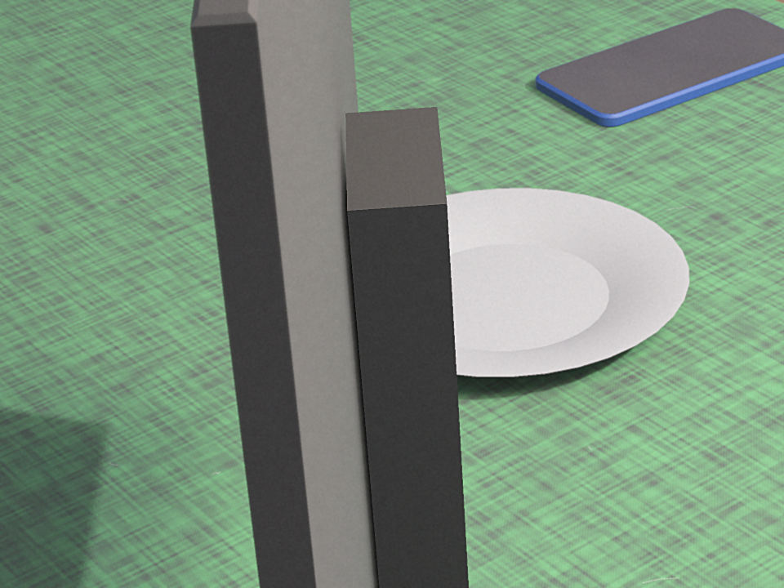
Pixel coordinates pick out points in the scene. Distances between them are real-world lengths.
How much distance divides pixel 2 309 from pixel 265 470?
0.77 m

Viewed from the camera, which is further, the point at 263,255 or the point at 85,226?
the point at 85,226

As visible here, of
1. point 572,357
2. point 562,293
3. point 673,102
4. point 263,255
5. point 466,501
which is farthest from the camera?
point 673,102

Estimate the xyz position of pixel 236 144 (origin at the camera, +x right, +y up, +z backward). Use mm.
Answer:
(-19, 19, -256)

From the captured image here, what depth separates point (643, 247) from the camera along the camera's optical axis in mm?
1020

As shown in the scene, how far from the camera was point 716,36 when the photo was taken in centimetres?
123.5

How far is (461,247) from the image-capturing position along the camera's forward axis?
104.7cm

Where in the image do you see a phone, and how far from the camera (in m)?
(665, 67), 1.203 m

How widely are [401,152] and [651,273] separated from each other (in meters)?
0.47

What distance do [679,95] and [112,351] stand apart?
0.38 metres

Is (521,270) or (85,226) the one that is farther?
(85,226)

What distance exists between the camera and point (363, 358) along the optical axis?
54.0 centimetres

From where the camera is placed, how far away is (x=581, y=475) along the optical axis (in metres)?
0.88

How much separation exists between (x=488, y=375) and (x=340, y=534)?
0.55 m

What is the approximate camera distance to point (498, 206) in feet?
3.49

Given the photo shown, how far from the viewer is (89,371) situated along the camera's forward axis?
97.9 cm

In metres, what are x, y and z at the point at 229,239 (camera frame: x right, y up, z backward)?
(-0.021, 0.007, -0.263)

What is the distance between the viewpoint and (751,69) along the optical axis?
1.20 meters
